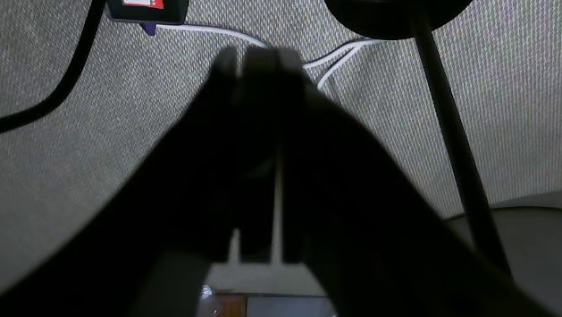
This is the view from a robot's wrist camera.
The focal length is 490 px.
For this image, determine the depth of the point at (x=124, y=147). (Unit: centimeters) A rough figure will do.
90
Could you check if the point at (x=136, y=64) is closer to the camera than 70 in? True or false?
True
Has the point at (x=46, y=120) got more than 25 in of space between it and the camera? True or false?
True
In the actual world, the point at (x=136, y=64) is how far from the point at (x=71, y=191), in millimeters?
418
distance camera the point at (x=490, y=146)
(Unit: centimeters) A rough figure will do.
92
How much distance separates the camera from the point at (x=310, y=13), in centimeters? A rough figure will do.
66
